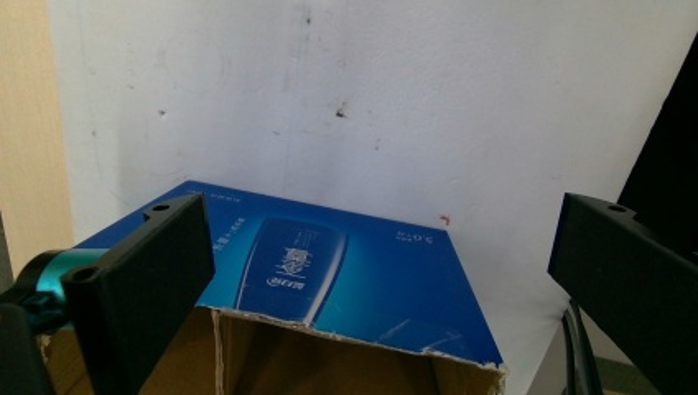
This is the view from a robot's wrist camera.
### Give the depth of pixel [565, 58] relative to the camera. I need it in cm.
about 28.2 centimetres

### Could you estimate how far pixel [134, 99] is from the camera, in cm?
about 30.9 centimetres

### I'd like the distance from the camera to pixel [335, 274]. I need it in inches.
about 9.1 inches

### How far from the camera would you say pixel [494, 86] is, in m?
about 0.291 metres

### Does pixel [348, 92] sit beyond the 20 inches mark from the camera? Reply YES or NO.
NO

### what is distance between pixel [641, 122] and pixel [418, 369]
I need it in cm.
about 27.7 centimetres

